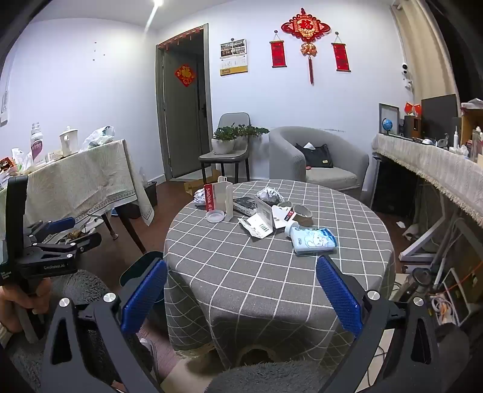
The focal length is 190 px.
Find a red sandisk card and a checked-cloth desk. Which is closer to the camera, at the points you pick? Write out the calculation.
Red sandisk card: at (210, 198), depth ≈ 40.6 cm
Checked-cloth desk: at (272, 272), depth ≈ 25.1 cm
Depths: 25.1 < 40.6
Closer to the camera: checked-cloth desk
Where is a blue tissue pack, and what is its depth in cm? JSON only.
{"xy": [314, 240], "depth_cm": 27.6}
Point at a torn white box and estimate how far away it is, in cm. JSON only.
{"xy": [257, 225], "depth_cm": 36.6}
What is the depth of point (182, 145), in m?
2.649
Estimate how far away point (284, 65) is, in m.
1.408
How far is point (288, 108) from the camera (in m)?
1.592
